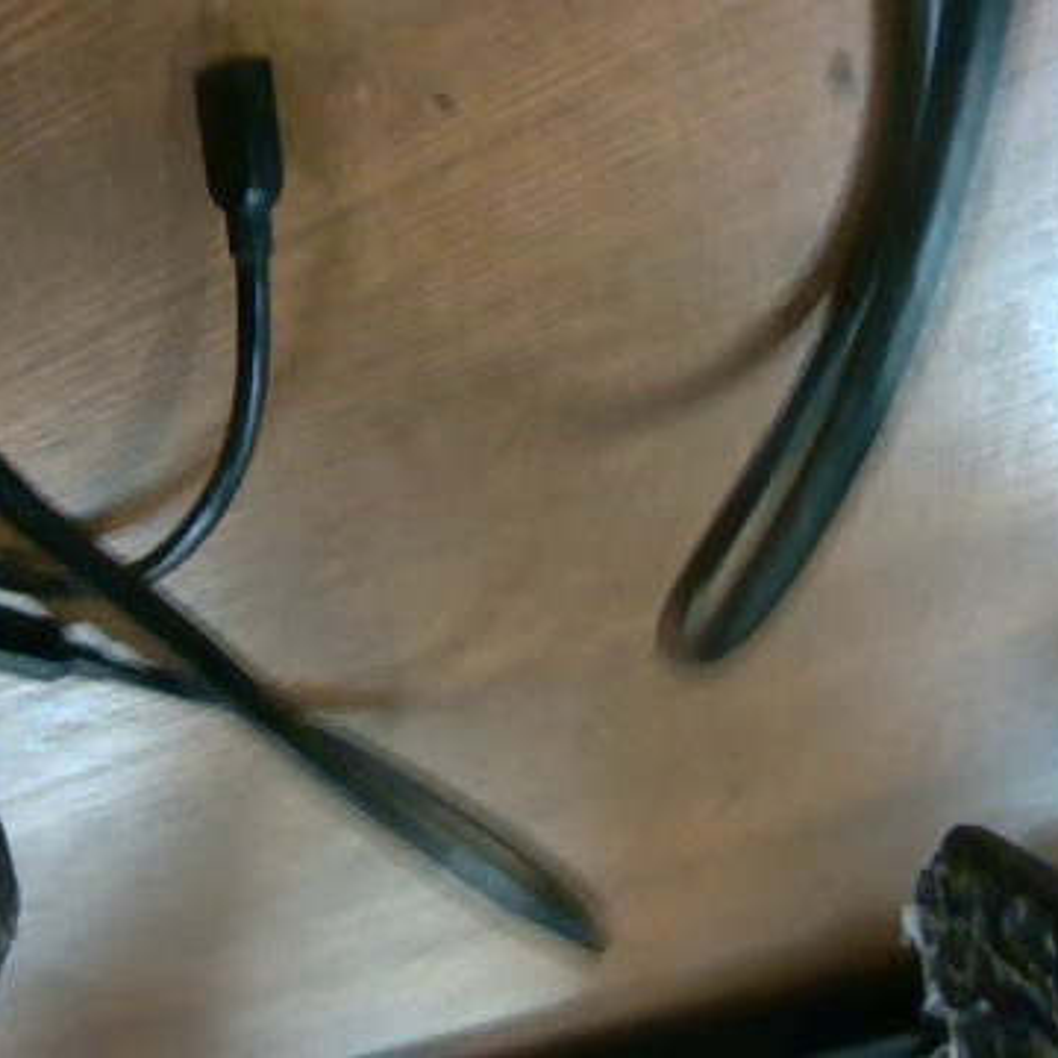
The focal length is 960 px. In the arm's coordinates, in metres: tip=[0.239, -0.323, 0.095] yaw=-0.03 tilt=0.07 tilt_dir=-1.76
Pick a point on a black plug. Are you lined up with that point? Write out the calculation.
Black plug: at (236, 92)
Going straight down, the gripper lands at: (494, 440)
Gap right in the image ≈ -0.041 m
Gap up in the image ≈ 0.062 m
Image right, in the arm's axes = (cos(yaw), sin(yaw)) = (cos(-0.03), sin(-0.03)) = (1.000, -0.030)
Image up, in the arm's axes = (-sin(yaw), cos(yaw)) = (0.030, 1.000)
Move = gap right * image right + gap up * image up = -0.041 * (1.000, -0.030) + 0.062 * (0.030, 1.000) = (-0.039, 0.063) m
Target = tip + move = (0.239, -0.323) + (-0.039, 0.063) = (0.200, -0.260) m
Length of the move = sqrt((-0.039)^2 + 0.063^2) = 0.074 m
Lined up (within 0.02 m)? 0.074 >= 0.02, so no
